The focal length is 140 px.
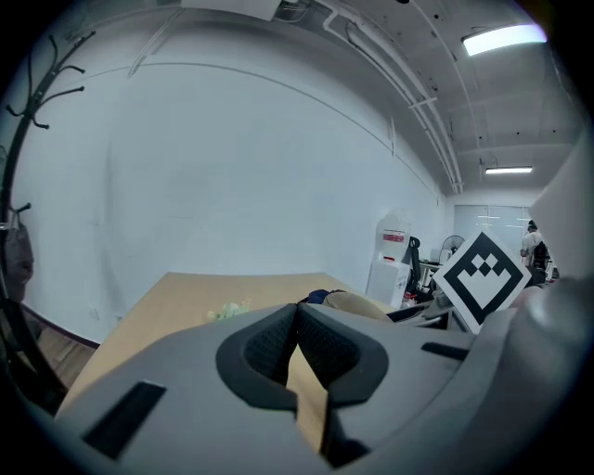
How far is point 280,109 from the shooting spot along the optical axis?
838mm

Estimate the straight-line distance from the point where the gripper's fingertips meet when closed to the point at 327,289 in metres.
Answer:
0.71

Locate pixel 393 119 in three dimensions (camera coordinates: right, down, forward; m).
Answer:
(1.482, -1.814, 1.546)

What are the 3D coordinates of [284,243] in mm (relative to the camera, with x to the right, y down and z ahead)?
(-88, 53, 936)

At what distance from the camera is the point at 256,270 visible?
2.816 ft

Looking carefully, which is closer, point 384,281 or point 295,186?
point 295,186

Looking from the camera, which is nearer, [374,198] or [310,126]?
[310,126]

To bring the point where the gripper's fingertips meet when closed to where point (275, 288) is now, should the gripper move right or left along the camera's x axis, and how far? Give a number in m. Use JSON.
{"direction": "left", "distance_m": 0.125}

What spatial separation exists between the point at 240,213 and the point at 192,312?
572 millimetres

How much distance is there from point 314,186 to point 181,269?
1.03 metres

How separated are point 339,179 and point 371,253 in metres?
0.85

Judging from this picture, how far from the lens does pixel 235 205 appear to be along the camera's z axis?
777 mm

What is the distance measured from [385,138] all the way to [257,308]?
2249 mm

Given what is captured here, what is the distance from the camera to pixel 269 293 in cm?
63.2

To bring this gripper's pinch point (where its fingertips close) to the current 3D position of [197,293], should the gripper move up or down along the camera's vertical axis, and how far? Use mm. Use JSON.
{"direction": "down", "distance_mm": 197}

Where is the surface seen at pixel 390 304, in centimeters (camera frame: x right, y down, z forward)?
(94.4, 70.6, 119.4)

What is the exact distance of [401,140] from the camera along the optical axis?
1670 millimetres

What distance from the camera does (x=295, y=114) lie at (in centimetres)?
89.2

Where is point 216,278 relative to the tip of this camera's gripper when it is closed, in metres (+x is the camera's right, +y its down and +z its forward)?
(-0.455, 0.185, 0.586)

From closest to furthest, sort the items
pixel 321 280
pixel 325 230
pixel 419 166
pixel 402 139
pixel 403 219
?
pixel 321 280
pixel 325 230
pixel 403 219
pixel 402 139
pixel 419 166

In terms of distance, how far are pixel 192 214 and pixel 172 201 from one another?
0.14 metres

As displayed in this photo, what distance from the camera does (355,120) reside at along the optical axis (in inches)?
46.66

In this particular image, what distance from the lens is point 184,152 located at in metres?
0.61

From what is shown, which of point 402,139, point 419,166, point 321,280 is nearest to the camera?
point 321,280

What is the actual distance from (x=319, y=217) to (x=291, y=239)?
0.923ft

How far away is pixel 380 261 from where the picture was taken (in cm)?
135.0

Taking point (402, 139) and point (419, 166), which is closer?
point (402, 139)
